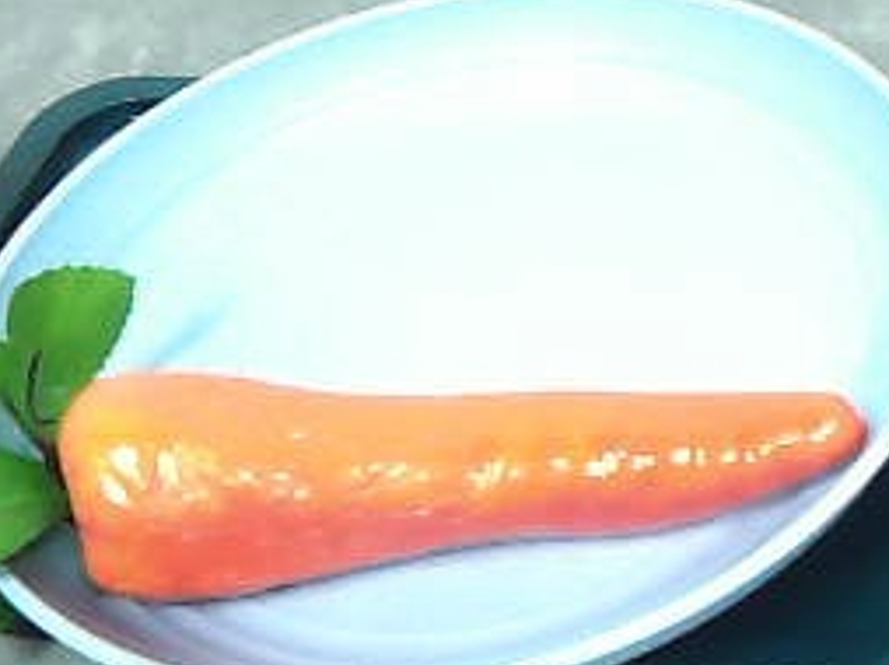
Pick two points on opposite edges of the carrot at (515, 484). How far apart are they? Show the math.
Real size ≈ 12.4 cm
Edges: (68, 484), (796, 484)
Apparent size = 796 - 68 = 728 px
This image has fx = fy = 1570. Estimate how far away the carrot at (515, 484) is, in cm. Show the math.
Distance from the camera = focal length × real size / apparent size = 1570 × 12.4 / 728 = 26.7 cm
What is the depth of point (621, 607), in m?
0.271
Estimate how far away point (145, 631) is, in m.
0.280
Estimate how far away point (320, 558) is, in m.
0.278
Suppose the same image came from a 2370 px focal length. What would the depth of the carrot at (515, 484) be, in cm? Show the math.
Distance from the camera = focal length × real size / apparent size = 2370 × 12.4 / 728 = 40.4 cm
